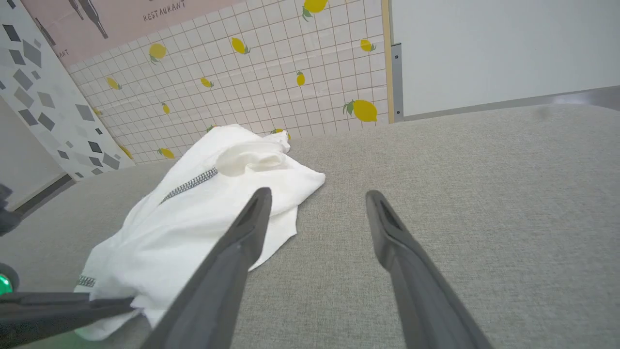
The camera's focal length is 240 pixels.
[request] Camera distance of the spot at x=325, y=309?
[reply] 6.4 in
[request] Where along the depth axis is the white grid-patterned panel near x=241, y=87, counting from the camera? Write "none" for anything that's not in the picture.
[reply] 35.1 in
[request] From the camera's point of view, is the spot at x=510, y=239 or the spot at x=100, y=50 farther away?
[reply] the spot at x=100, y=50
